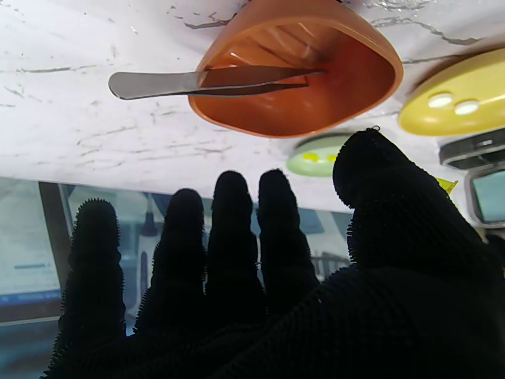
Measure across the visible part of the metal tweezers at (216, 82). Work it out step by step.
Actual span ≈ 1.1 cm
Opposite edges: (216, 69), (217, 95)
Span in the image = sqrt((217 - 216)^2 + (95 - 69)^2) = 26 px
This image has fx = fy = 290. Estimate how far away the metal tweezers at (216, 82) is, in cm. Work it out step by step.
Depth = focal length * actual span / span in the image = 290 * 1.1 / 26 = 12.3 cm
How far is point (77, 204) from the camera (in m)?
0.624
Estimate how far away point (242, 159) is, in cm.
34.8
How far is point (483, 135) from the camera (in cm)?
26.8
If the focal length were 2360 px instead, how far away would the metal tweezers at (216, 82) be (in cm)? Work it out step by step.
Depth = focal length * actual span / span in the image = 2360 * 1.1 / 26 = 99.8 cm
